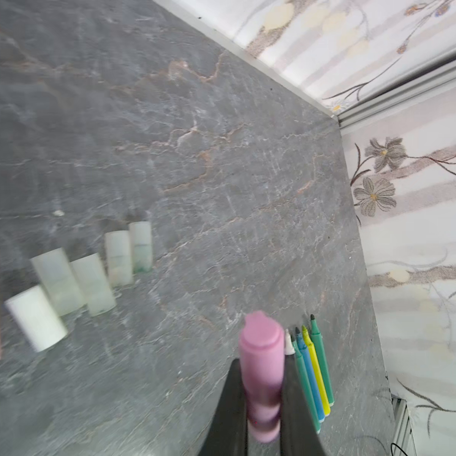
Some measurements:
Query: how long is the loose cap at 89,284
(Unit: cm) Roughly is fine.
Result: 3 cm
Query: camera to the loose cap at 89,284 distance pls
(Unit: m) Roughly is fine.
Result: 0.16 m
